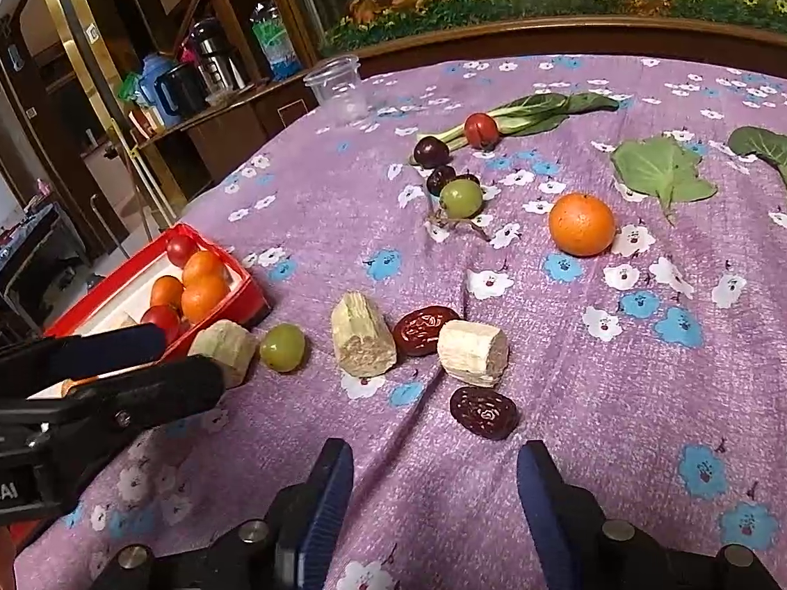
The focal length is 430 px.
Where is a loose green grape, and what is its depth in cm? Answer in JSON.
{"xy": [283, 348], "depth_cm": 21.2}
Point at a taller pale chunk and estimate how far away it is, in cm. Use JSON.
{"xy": [361, 334], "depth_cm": 18.5}
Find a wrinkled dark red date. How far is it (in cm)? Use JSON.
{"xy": [482, 412], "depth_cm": 16.0}
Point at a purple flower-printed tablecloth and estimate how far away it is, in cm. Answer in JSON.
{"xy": [735, 390], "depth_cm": 14.7}
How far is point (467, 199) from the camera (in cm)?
26.2
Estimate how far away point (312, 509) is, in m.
0.085
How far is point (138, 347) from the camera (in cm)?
16.5
